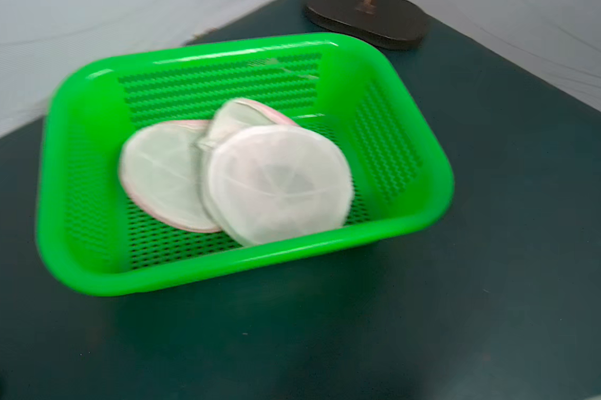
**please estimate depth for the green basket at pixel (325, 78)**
approximately 459 millimeters

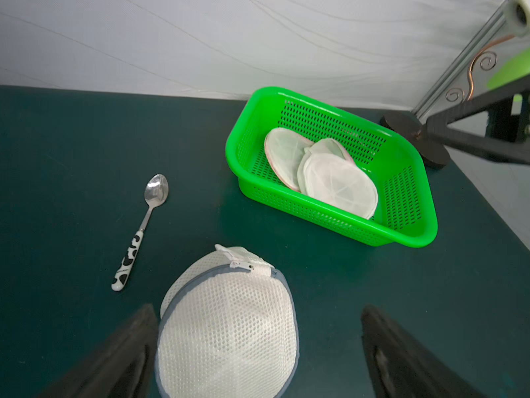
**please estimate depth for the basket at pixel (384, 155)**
approximately 510 millimeters

